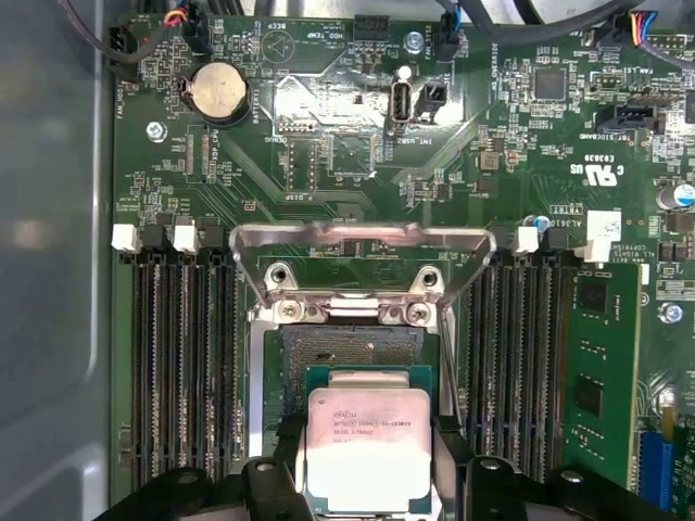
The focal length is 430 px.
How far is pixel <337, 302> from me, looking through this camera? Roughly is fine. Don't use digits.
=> Six inches.
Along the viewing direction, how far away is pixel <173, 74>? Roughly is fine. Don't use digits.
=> Six inches.
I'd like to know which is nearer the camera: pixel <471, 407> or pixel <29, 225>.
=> Pixel <29, 225>.
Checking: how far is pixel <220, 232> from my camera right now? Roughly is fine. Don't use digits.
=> Six inches.
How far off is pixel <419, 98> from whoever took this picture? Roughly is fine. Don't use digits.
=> Six inches.
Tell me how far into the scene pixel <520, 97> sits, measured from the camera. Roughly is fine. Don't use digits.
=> Six inches.
